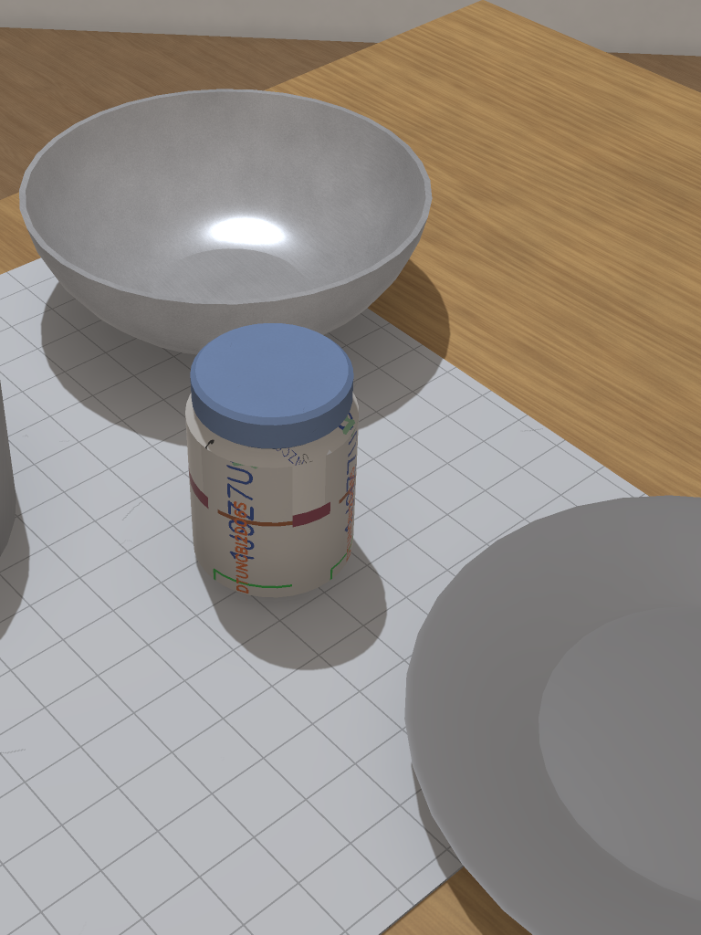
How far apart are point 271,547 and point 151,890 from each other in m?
0.136

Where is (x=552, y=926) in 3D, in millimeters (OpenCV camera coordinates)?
(64, 144, 442)

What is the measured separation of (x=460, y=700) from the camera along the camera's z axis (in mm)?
512

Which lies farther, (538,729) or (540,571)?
(540,571)

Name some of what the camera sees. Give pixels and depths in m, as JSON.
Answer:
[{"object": "jar", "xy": [272, 458], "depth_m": 0.511}]

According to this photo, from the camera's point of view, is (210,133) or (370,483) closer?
(370,483)

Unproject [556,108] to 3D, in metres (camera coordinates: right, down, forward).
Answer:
(0.129, -0.226, 0.884)

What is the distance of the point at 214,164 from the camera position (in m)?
0.755

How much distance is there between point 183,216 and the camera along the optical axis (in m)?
0.750

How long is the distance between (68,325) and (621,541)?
29.5cm

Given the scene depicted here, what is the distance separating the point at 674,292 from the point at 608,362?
0.075 metres

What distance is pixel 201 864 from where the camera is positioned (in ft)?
1.555

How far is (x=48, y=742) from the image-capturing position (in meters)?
0.509

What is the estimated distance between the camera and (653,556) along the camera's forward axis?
1.881ft

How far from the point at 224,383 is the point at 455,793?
0.549 ft

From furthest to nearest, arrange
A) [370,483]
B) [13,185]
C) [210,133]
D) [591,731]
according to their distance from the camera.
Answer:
[13,185]
[210,133]
[370,483]
[591,731]

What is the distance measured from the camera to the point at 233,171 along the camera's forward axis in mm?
757

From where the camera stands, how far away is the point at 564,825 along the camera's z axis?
0.483m
